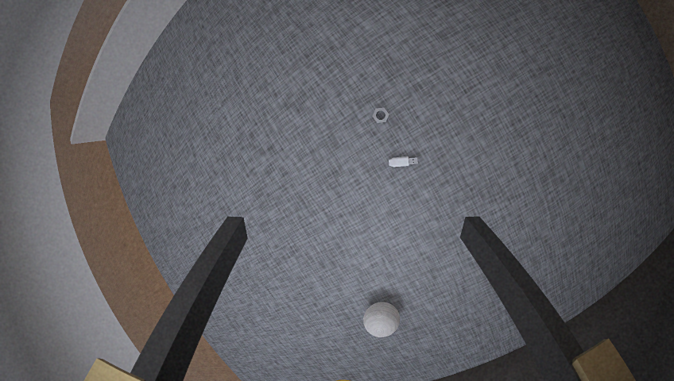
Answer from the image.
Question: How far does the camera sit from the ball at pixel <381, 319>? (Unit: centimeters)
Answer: 32.8 centimeters

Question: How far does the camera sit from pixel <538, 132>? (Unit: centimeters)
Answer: 26.1 centimeters

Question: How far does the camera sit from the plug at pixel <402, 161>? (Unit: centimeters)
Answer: 31.6 centimeters

